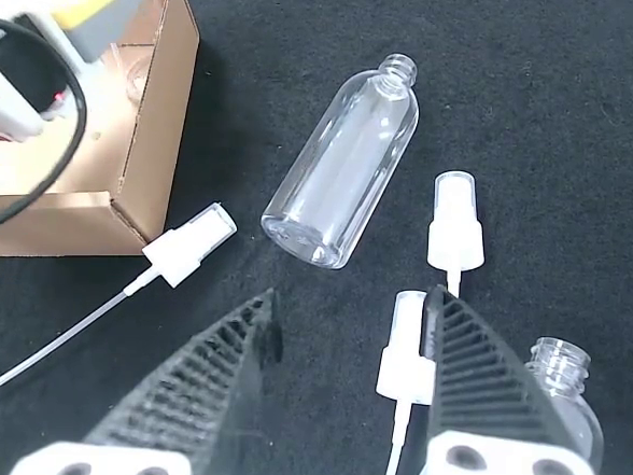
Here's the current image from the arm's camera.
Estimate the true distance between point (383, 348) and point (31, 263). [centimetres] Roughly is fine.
17 cm
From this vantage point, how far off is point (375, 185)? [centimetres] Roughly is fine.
21 cm
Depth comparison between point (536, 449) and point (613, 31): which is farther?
point (613, 31)
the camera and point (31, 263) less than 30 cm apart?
yes
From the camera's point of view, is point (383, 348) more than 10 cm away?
yes
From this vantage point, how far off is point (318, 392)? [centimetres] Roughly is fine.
20 cm
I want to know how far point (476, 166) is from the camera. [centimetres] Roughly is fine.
23 cm
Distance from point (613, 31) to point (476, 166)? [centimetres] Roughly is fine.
11 cm
